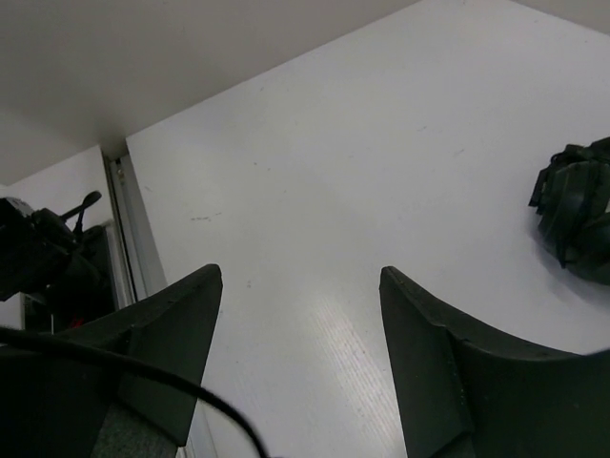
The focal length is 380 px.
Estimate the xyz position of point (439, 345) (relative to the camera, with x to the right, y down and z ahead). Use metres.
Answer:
(0.026, 0.025, 0.078)

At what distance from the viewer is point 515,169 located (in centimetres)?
42.1

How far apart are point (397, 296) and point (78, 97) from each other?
624mm

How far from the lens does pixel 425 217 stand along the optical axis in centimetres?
40.6

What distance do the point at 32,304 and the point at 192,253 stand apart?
20.2 cm

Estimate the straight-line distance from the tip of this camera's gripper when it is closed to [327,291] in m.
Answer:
0.231

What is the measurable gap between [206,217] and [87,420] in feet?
1.388

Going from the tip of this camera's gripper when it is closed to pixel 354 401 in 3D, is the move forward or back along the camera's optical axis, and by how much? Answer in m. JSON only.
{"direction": "forward", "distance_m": 0.159}

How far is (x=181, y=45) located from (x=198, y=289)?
1.886ft

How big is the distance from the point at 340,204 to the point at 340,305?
0.423ft

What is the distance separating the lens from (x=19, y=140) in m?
0.561

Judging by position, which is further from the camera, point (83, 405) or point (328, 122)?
point (328, 122)

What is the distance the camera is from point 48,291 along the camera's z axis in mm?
365

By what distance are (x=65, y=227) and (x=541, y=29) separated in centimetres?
70.4

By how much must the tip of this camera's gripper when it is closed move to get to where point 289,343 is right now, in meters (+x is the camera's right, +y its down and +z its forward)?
(-0.017, 0.091, 0.201)

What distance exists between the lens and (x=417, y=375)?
0.094 m

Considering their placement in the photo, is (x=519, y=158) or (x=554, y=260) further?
(x=519, y=158)

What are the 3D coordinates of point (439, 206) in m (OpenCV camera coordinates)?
(0.139, -0.022, 0.411)

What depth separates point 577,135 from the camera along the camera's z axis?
1.421 ft

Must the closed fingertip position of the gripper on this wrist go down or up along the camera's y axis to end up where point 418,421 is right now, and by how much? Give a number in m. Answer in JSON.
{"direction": "down", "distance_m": 0.029}

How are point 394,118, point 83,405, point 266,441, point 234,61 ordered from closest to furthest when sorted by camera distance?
point 83,405 → point 266,441 → point 394,118 → point 234,61

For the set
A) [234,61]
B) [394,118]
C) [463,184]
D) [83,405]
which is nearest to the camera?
[83,405]

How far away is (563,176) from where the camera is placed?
0.325 m

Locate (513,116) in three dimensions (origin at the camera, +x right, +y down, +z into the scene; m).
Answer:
(0.254, -0.139, 0.472)

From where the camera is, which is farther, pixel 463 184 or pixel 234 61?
pixel 234 61

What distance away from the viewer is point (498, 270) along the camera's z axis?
0.352 meters

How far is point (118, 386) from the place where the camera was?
0.072 m
